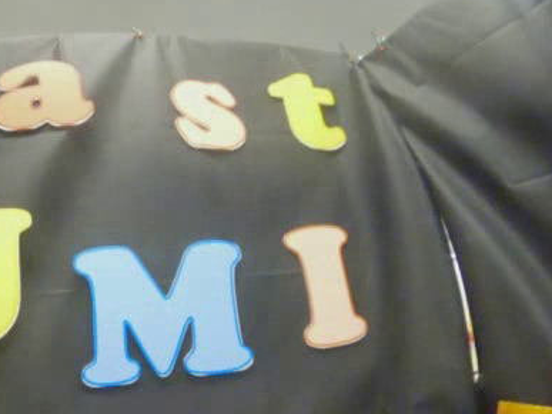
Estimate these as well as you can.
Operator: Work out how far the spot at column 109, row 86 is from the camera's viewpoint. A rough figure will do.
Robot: around 124 centimetres
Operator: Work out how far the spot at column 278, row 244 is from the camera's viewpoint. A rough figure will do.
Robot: around 116 centimetres
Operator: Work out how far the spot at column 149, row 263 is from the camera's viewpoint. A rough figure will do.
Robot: around 99 centimetres
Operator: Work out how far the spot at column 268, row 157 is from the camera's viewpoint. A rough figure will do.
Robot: around 131 centimetres
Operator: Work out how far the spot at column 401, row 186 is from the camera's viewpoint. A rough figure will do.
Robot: around 136 centimetres
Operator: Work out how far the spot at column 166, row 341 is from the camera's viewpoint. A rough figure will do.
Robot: around 91 centimetres
